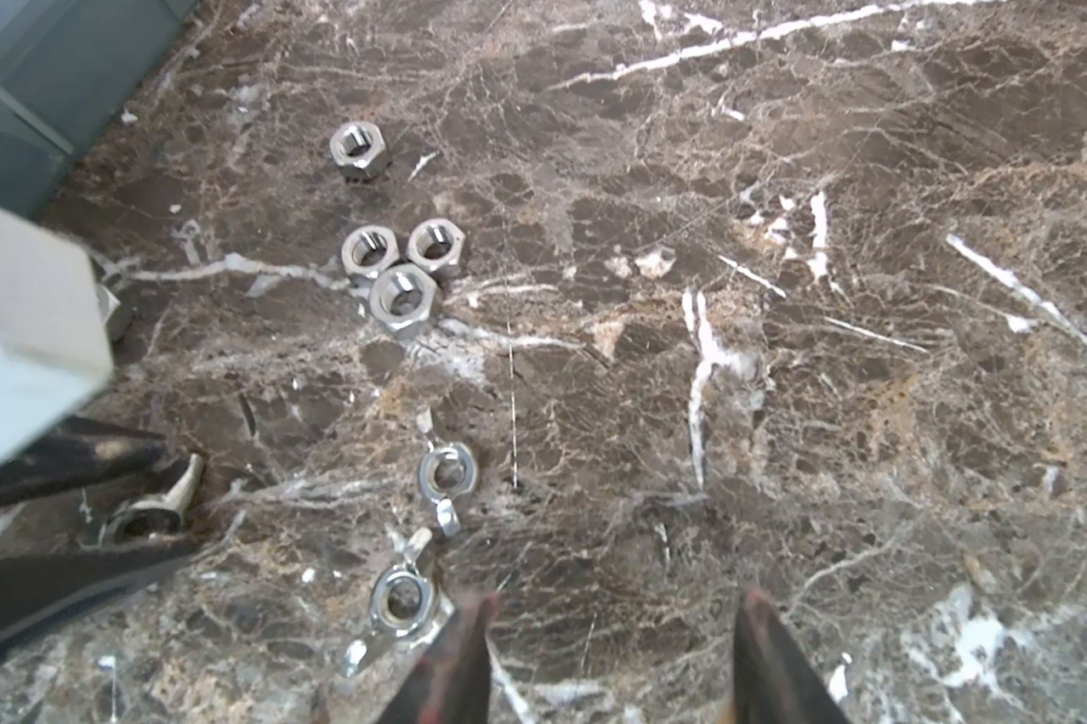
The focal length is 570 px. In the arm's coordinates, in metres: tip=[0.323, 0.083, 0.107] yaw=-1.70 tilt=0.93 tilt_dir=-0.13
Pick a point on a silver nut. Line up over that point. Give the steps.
Silver nut: pixel (359, 148)
Spot straight below the gripper: (610, 622)
Gap right in the image: about -0.111 m
Gap up in the image: about 0.172 m
Image right, in the arm's axes = (cos(yaw), sin(yaw)) = (cos(-1.70), sin(-1.70)) = (-0.129, -0.992)
Image up, in the arm's axes = (-sin(yaw), cos(yaw)) = (0.992, -0.129)
Move = gap right * image right + gap up * image up = -0.111 * (-0.129, -0.992) + 0.172 * (0.992, -0.129) = (0.185, 0.088) m
New position = tip + move = (0.323, 0.083) + (0.185, 0.088) = (0.508, 0.171) m
Length of the move = sqrt(0.185^2 + 0.088^2) = 0.205 m
Lined up to begin with (within 0.02 m)? 0.205 >= 0.02, so no
